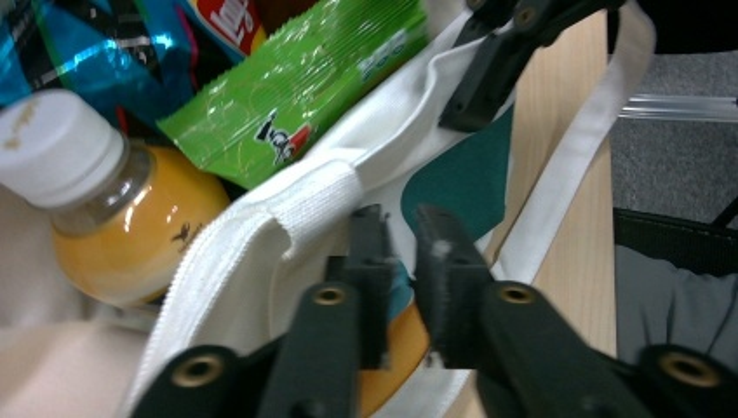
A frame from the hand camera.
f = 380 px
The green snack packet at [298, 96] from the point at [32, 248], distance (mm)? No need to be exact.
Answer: 148 mm
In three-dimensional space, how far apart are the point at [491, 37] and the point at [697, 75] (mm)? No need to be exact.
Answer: 1410 mm
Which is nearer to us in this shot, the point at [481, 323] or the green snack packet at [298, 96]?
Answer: the point at [481, 323]
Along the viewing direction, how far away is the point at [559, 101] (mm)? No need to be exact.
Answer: 289 mm
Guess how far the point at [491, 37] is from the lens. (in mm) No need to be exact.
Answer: 133 mm
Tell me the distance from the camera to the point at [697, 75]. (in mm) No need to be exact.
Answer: 1126 mm
